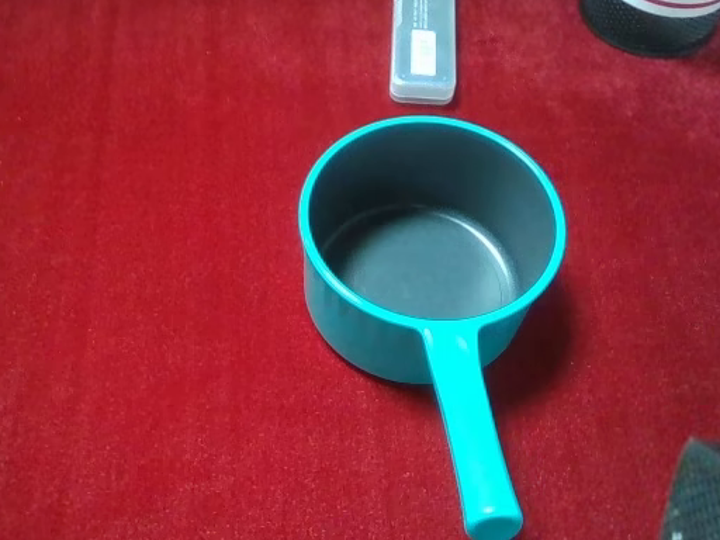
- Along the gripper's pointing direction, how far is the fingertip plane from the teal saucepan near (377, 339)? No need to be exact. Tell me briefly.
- Roughly 22 cm.
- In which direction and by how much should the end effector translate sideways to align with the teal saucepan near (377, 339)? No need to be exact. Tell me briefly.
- Approximately 4 cm to the right.
